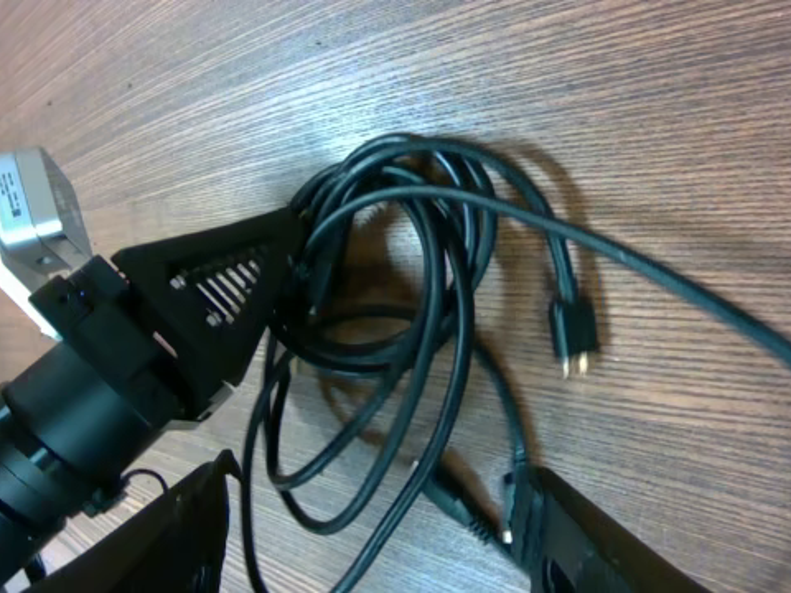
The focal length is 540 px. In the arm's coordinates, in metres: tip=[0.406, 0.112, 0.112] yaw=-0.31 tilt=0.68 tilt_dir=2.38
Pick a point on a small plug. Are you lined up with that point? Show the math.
Small plug: at (572, 315)
Where the gripper would land if lowered vertically: (574, 356)
Gap right in the image ≈ -0.001 m
Gap up in the image ≈ 0.014 m
Image right, in the arm's axes = (cos(yaw), sin(yaw)) = (cos(-0.31), sin(-0.31)) = (0.952, -0.305)
Image up, in the arm's axes = (-sin(yaw), cos(yaw)) = (0.305, 0.952)
Move = gap right · image right + gap up · image up = -0.001 · (0.952, -0.305) + 0.014 · (0.305, 0.952) = (0.003, 0.014) m
New position = tip + move = (0.406, 0.112) + (0.003, 0.014) = (0.409, 0.126) m
Distance to move = √(0.003² + 0.014²) = 0.014 m
Lined up (within 0.02 m)? 0.014 < 0.02, so yes
